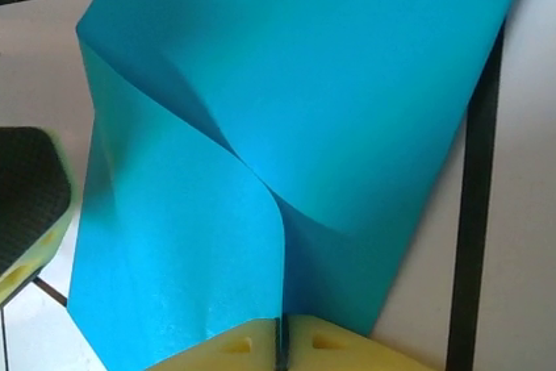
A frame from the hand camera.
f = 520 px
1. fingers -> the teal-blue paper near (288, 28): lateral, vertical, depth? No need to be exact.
right: 1 mm, then up: 53 mm, then forward: 18 mm
